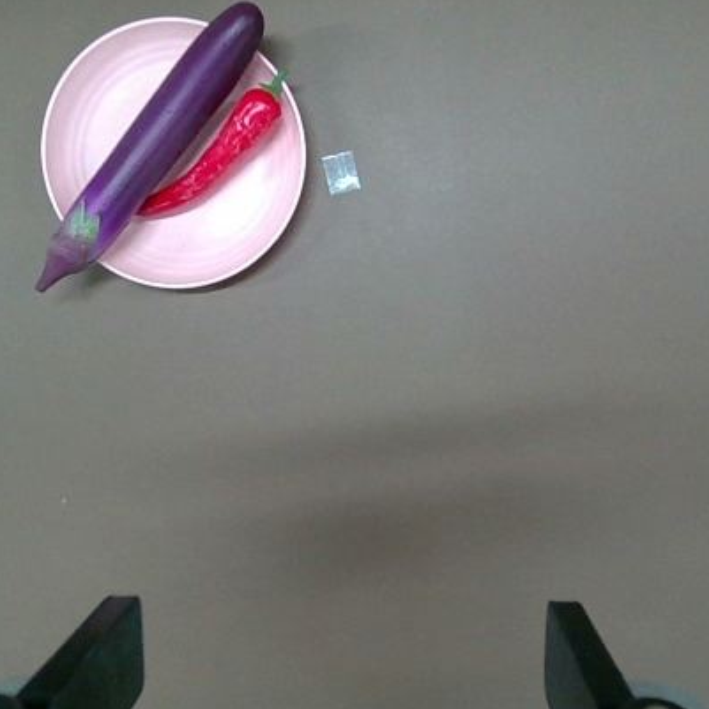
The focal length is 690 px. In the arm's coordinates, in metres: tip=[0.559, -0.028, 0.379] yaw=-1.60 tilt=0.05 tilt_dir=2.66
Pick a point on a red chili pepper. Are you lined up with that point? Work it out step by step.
Red chili pepper: pixel (253, 117)
Spot straight below the gripper: (388, 369)
Error right in the picture ≈ -0.094 m
Error up in the picture ≈ 0.190 m
Picture right, in the arm's axes = (cos(yaw), sin(yaw)) = (cos(-1.60), sin(-1.60)) = (-0.029, -1.000)
Picture up, in the arm's axes = (-sin(yaw), cos(yaw)) = (1.000, -0.029)
Move = error right × picture right + error up × picture up = -0.094 × (-0.029, -1.000) + 0.190 × (1.000, -0.029) = (0.193, 0.088) m
Target = tip + move = (0.559, -0.028) + (0.193, 0.088) = (0.752, 0.060) m
Length of the move = √(0.193² + 0.088²) = 0.212 m
Lined up (within 0.02 m)? 0.212 ≥ 0.02, so no
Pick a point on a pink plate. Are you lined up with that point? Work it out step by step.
Pink plate: pixel (198, 248)
Spot straight below the gripper: (388, 369)
Error right in the picture ≈ -0.145 m
Error up in the picture ≈ 0.098 m
Picture right, in the arm's axes = (cos(yaw), sin(yaw)) = (cos(-1.60), sin(-1.60)) = (-0.029, -1.000)
Picture up, in the arm's axes = (-sin(yaw), cos(yaw)) = (1.000, -0.029)
Move = error right × picture right + error up × picture up = -0.145 × (-0.029, -1.000) + 0.098 × (1.000, -0.029) = (0.102, 0.142) m
Target = tip + move = (0.559, -0.028) + (0.102, 0.142) = (0.661, 0.114) m
Length of the move = √(0.102² + 0.142²) = 0.175 m
Lined up (within 0.02 m)? 0.175 ≥ 0.02, so no
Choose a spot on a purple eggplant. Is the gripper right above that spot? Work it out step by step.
Purple eggplant: pixel (214, 62)
Spot straight below the gripper: (388, 369)
Error right in the picture ≈ -0.117 m
Error up in the picture ≈ 0.225 m
Picture right, in the arm's axes = (cos(yaw), sin(yaw)) = (cos(-1.60), sin(-1.60)) = (-0.029, -1.000)
Picture up, in the arm's axes = (-sin(yaw), cos(yaw)) = (1.000, -0.029)
Move = error right × picture right + error up × picture up = -0.117 × (-0.029, -1.000) + 0.225 × (1.000, -0.029) = (0.228, 0.110) m
Target = tip + move = (0.559, -0.028) + (0.228, 0.110) = (0.787, 0.082) m
Length of the move = √(0.228² + 0.110²) = 0.253 m
Lined up (within 0.02 m)? 0.253 ≥ 0.02, so no
